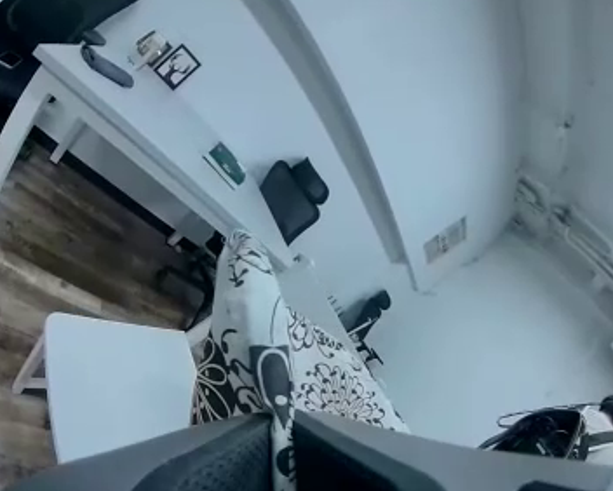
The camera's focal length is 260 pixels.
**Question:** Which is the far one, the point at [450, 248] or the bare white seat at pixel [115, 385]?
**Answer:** point at [450, 248]

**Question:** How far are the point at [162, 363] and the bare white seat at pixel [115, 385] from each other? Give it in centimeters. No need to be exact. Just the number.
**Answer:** 15

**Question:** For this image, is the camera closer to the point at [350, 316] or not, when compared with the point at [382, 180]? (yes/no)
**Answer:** No.

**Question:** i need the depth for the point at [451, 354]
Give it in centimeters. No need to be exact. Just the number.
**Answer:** 257

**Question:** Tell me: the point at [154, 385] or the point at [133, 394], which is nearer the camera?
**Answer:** point at [133, 394]

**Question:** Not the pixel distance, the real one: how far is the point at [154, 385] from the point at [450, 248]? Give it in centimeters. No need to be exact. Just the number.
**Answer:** 301

